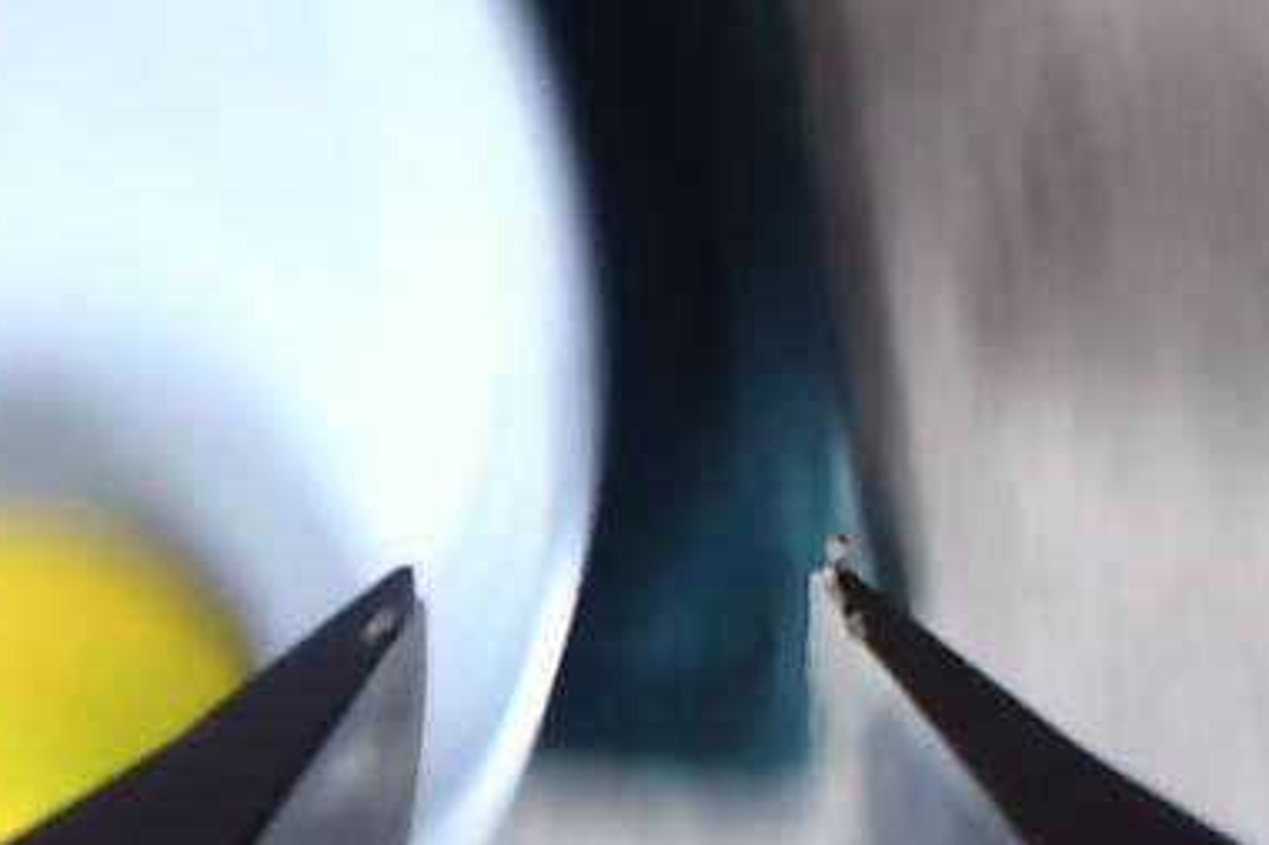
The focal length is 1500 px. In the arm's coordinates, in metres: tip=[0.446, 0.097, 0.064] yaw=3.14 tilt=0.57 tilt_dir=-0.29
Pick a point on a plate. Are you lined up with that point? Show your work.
Plate: at (28, 21)
Where the gripper would land: (834, 531)
Offset right in the picture ≈ -0.102 m
Offset up in the picture ≈ 0.050 m
Picture right, in the arm's axes = (cos(yaw), sin(yaw)) = (cos(3.14), sin(3.14)) = (-1.000, 0.002)
Picture up, in the arm's axes = (-sin(yaw), cos(yaw)) = (-0.002, -1.000)
Move = offset right × picture right + offset up × picture up = -0.102 × (-1.000, 0.002) + 0.050 × (-0.002, -1.000) = (0.102, -0.050) m
Goal = tip + move = (0.446, 0.097) + (0.102, -0.050) = (0.548, 0.047) m
Distance to move = √(0.102² + (-0.050)²) = 0.114 m
Lined up (within 0.02 m)? 0.114 ≥ 0.02, so no
